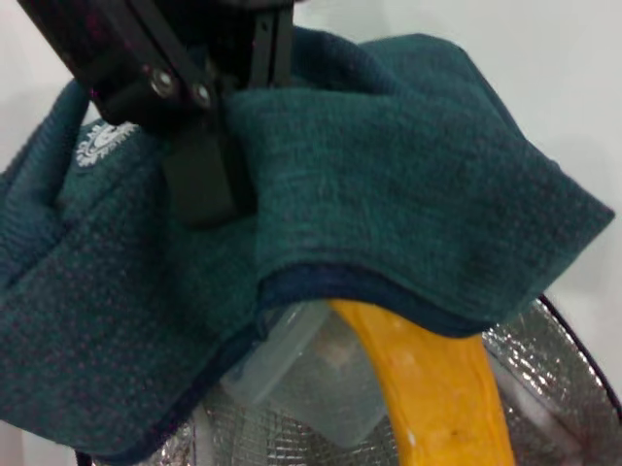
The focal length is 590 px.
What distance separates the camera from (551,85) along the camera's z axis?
0.383 meters

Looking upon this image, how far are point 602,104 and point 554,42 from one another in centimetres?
5.1

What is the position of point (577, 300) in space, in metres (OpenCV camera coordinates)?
(0.155, 0.039, 0.353)

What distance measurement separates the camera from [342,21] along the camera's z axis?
392 millimetres

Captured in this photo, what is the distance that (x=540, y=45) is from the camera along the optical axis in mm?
389

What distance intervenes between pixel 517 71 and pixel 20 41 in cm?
34.0

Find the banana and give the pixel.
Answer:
[429, 388]

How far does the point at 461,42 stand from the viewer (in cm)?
38.9

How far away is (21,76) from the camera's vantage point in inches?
16.12

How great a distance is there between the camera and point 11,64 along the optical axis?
412 mm

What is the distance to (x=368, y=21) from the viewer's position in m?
0.392

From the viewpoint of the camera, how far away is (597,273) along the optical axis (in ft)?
1.170

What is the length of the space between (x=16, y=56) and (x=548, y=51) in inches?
14.23

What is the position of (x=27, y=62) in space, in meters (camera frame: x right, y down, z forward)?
(-0.201, -0.120, 0.412)

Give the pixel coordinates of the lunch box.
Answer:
(311, 374)
